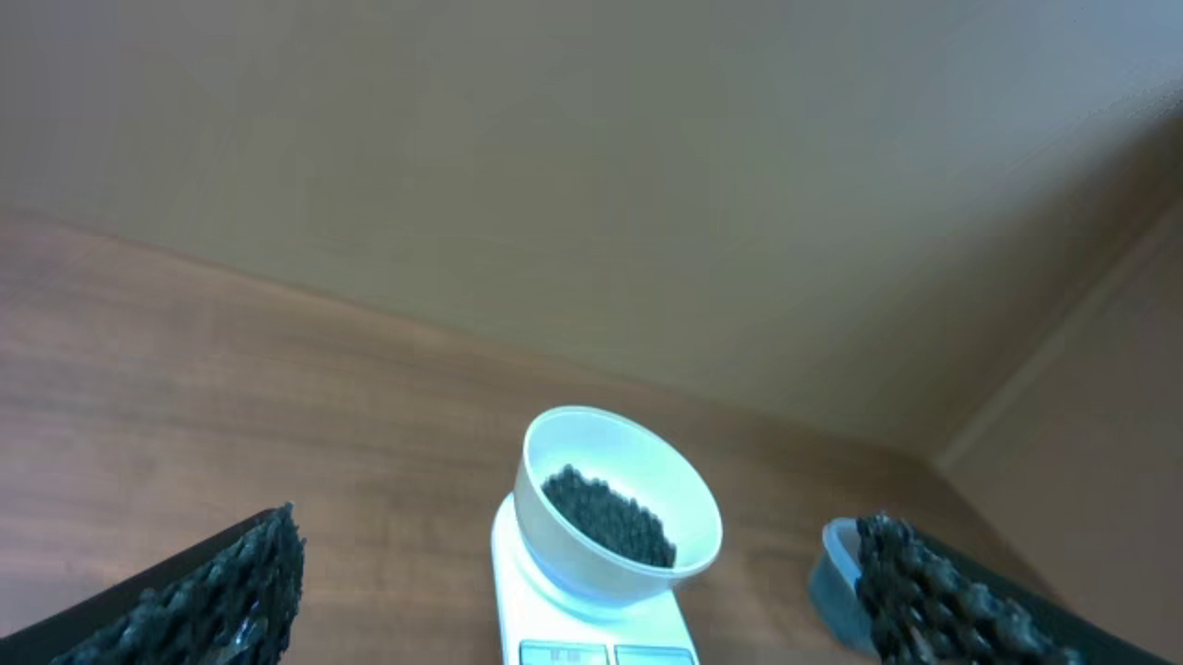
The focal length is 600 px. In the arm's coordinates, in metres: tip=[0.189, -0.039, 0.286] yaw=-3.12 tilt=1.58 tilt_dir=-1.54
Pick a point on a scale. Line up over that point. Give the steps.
Scale: pixel (561, 628)
Spot straight below the gripper: below the image
Gap right in the image ≈ 0.100 m
Gap up in the image ≈ 0.212 m
Image right, in the arm's axes = (cos(yaw), sin(yaw)) = (cos(-3.12), sin(-3.12)) = (-1.000, -0.022)
Image up, in the arm's axes = (-sin(yaw), cos(yaw)) = (0.022, -1.000)
Move = gap right * image right + gap up * image up = 0.100 * (-1.000, -0.022) + 0.212 * (0.022, -1.000) = (-0.095, -0.214) m
Target = tip + move = (0.189, -0.039) + (-0.095, -0.214) = (0.094, -0.253) m
Length of the move = sqrt((-0.095)^2 + (-0.214)^2) = 0.234 m
Lined up to begin with (within 0.02 m)? 0.234 >= 0.02, so no
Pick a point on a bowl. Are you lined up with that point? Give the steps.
Bowl: pixel (585, 436)
Spot straight below the gripper: below the image
Gap right in the image ≈ 0.089 m
Gap up in the image ≈ 0.355 m
Image right, in the arm's axes = (cos(yaw), sin(yaw)) = (cos(-3.12), sin(-3.12)) = (-1.000, -0.022)
Image up, in the arm's axes = (-sin(yaw), cos(yaw)) = (0.022, -1.000)
Move = gap right * image right + gap up * image up = 0.089 * (-1.000, -0.022) + 0.355 * (0.022, -1.000) = (-0.081, -0.357) m
Target = tip + move = (0.189, -0.039) + (-0.081, -0.357) = (0.108, -0.396) m
Length of the move = sqrt((-0.081)^2 + (-0.357)^2) = 0.366 m
Lined up (within 0.02 m)? 0.366 >= 0.02, so no
